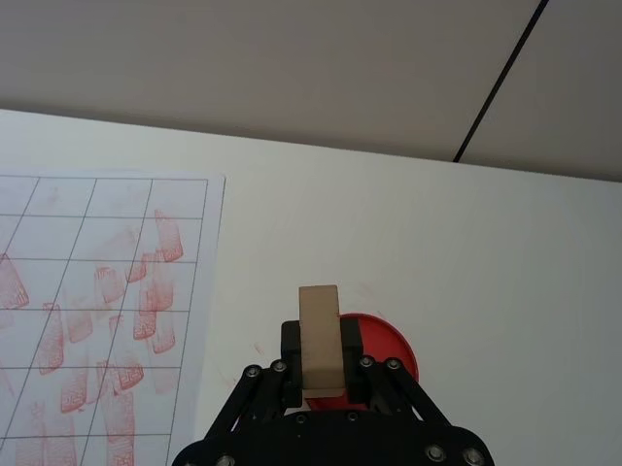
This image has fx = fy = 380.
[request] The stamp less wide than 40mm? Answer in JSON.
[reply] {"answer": true}
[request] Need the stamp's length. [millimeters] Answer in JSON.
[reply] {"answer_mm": 47}
